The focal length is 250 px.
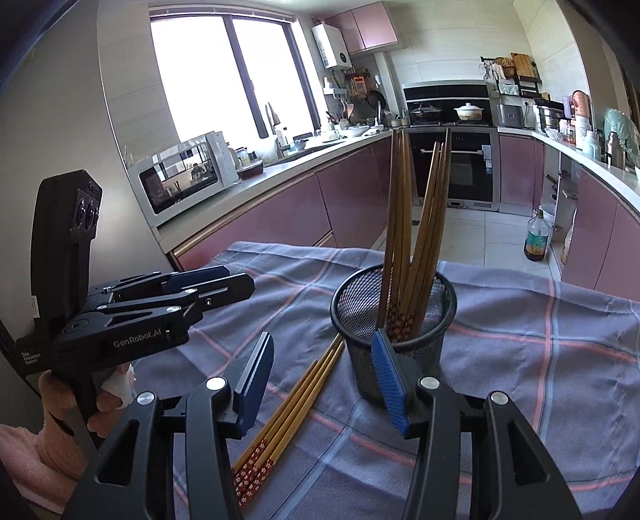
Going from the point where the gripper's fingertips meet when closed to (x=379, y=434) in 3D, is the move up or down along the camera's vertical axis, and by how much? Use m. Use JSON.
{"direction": "down", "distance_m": 0.094}

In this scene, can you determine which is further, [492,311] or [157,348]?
[492,311]

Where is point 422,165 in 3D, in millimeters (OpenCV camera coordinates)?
(940, -1037, 1980)

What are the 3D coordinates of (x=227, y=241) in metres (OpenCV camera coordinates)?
(-0.299, -0.115, 0.742)

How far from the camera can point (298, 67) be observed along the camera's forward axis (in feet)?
5.483

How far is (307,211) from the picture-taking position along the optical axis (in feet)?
3.434

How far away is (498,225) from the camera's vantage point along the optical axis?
1.635 metres

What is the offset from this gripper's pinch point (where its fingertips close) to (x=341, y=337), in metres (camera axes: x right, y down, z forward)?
(0.021, 0.032, 0.140)

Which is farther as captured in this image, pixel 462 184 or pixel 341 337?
pixel 462 184

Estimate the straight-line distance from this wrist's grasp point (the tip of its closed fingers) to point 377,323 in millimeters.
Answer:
82

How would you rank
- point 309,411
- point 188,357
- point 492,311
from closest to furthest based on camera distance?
point 309,411, point 492,311, point 188,357

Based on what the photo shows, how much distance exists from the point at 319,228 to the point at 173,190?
2.183 feet

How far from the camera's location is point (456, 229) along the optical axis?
1.747 metres

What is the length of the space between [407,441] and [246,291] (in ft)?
0.565

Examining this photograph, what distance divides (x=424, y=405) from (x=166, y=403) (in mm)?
90

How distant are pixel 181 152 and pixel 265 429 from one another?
35.19 inches

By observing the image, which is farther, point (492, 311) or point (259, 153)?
point (259, 153)

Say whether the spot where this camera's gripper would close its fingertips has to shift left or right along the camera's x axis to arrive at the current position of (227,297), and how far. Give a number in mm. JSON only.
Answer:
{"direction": "left", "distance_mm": 63}

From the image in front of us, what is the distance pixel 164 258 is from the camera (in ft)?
1.659

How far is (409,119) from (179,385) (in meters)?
2.770

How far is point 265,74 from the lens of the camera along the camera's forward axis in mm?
1449

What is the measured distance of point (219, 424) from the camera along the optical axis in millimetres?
61

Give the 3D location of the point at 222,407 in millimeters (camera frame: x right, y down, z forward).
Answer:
(-32, 43, 68)

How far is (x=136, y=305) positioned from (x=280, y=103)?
216.2 centimetres

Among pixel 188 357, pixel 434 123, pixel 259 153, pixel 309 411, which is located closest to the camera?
pixel 309 411

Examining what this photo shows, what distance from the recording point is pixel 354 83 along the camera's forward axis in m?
2.012

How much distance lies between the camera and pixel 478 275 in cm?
27.2
